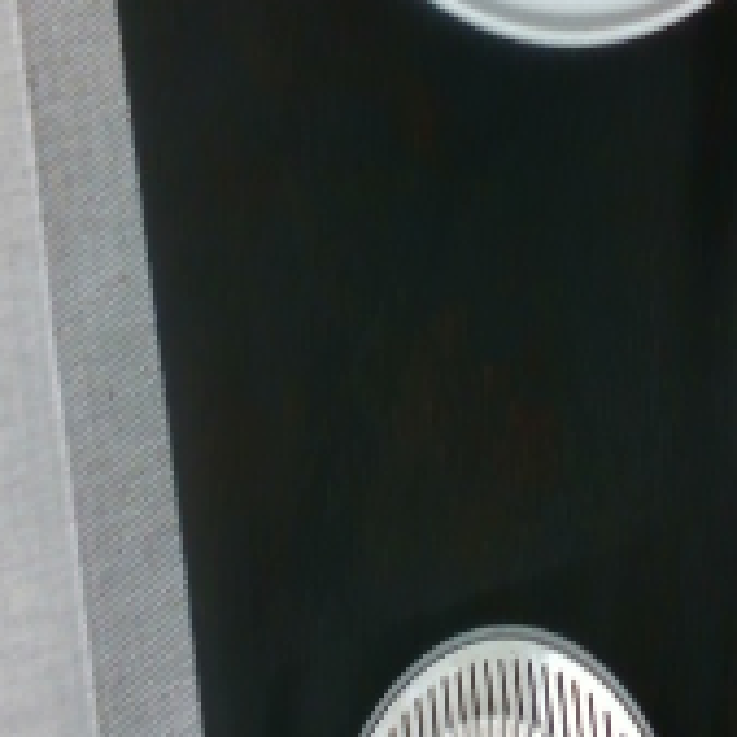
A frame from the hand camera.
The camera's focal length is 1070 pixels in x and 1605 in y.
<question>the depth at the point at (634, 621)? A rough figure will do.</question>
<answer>45cm</answer>
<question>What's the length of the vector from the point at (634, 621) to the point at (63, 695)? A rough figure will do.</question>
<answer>24cm</answer>
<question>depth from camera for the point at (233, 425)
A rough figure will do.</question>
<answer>46cm</answer>
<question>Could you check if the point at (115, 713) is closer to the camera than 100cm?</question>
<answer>Yes</answer>
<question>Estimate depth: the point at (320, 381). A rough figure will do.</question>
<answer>46cm</answer>
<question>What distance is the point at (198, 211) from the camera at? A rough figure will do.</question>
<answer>47cm</answer>
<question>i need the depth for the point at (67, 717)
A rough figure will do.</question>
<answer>45cm</answer>
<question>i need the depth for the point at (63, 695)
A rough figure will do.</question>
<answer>45cm</answer>
